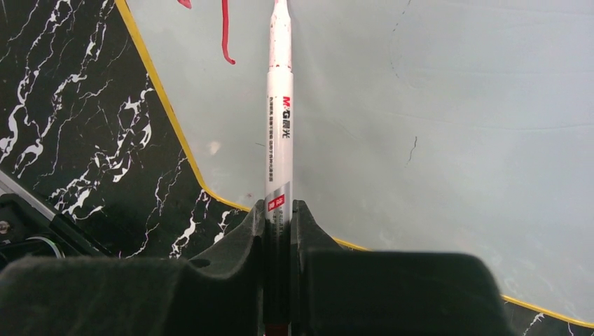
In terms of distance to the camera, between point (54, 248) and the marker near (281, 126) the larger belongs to point (54, 248).
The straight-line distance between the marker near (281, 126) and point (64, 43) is 15 in.
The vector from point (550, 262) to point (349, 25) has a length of 8 in.
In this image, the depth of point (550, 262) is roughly 7 in.
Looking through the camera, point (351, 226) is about 9 in away.
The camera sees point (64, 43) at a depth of 14 in.
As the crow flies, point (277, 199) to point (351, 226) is 6 in.
